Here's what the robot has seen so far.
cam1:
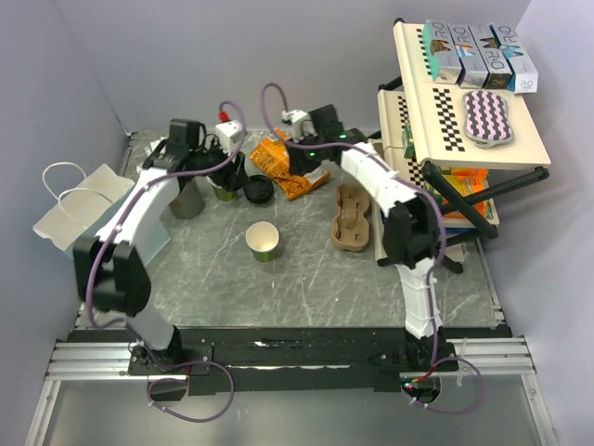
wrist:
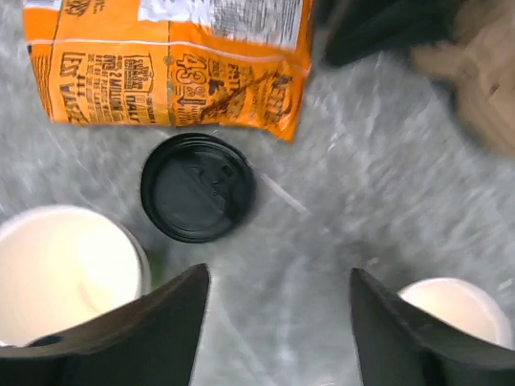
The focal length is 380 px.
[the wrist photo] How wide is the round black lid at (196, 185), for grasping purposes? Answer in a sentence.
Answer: The round black lid at (196, 185) has a width of 9.6 cm.
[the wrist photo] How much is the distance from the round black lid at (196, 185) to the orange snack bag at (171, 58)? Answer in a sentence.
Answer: The straight-line distance between the round black lid at (196, 185) and the orange snack bag at (171, 58) is 11.2 cm.
